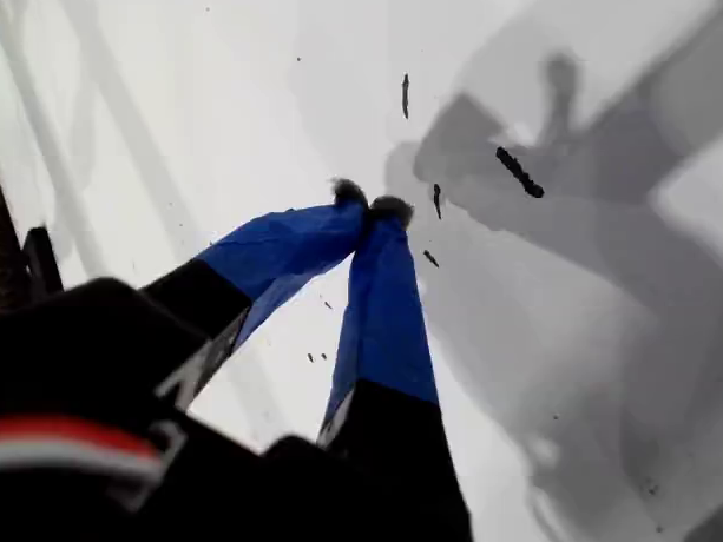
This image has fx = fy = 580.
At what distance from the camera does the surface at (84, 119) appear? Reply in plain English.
In camera coordinates, the surface at (84, 119) has a depth of 40.0 cm.
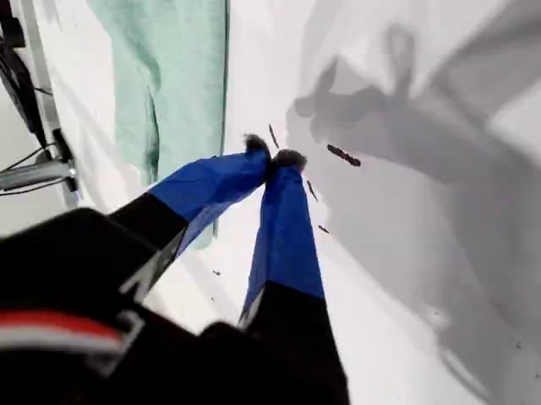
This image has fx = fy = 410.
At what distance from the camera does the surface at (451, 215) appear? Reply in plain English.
In camera coordinates, the surface at (451, 215) has a depth of 14.4 cm.
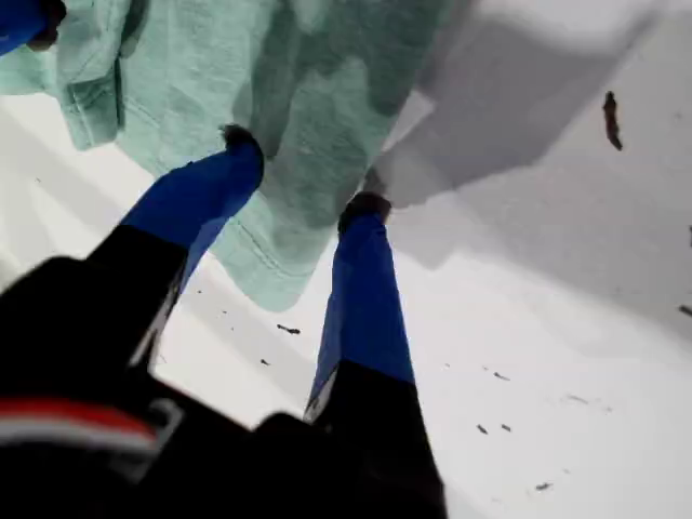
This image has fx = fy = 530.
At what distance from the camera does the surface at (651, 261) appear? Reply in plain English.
In camera coordinates, the surface at (651, 261) has a depth of 13.6 cm.
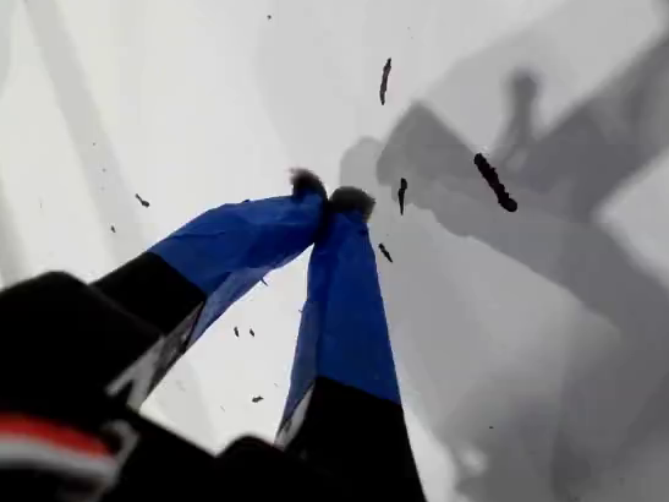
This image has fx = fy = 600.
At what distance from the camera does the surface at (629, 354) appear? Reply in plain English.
In camera coordinates, the surface at (629, 354) has a depth of 14.9 cm.
